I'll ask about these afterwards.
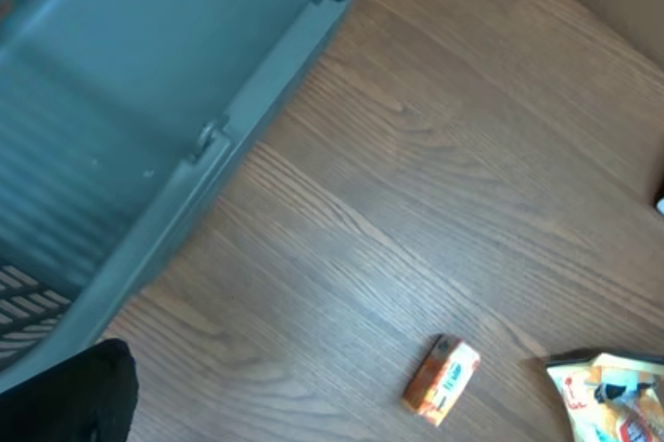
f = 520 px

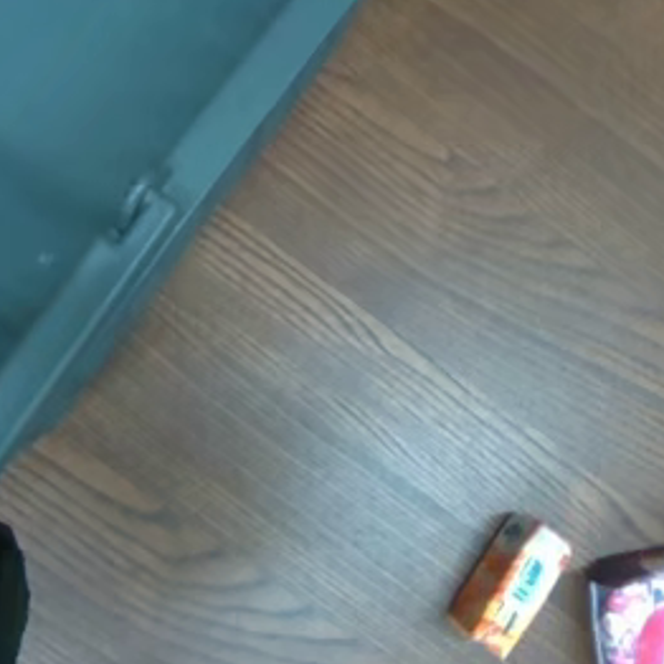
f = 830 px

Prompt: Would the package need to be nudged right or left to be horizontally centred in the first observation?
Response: left

